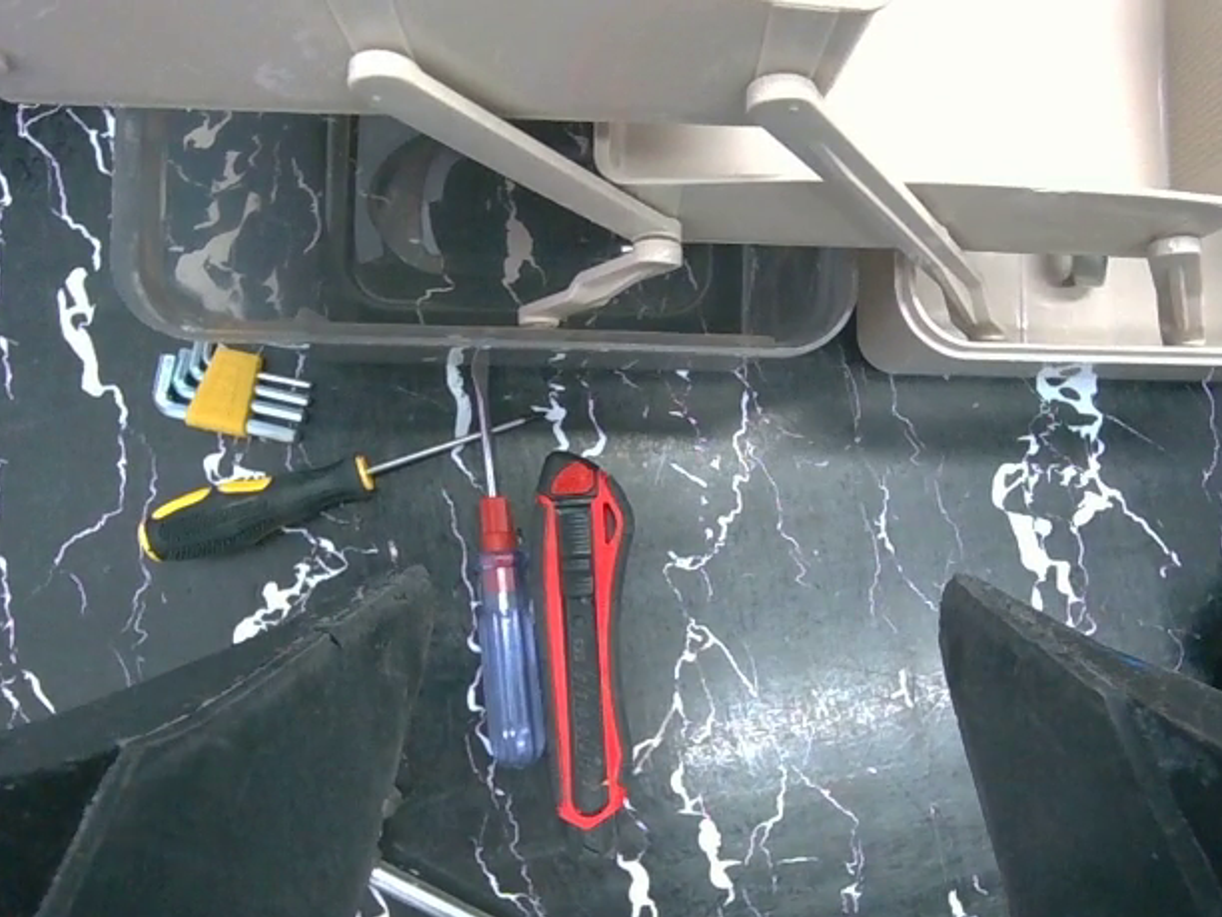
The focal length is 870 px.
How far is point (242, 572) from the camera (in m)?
0.343
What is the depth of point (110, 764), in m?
0.070
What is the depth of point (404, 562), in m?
0.349
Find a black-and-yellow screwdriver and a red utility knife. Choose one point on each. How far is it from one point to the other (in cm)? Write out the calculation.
Black-and-yellow screwdriver: at (220, 518), depth ≈ 31.8 cm
Red utility knife: at (584, 530), depth ≈ 33.7 cm
Difference in the image plane ≈ 13.3 cm
Depth difference = 33.7 − 31.8 = 1.9 cm
Straight-line distance = √(difference in the image plane² + depth difference²) = √(13.3² + 1.9²) = 13.4 cm
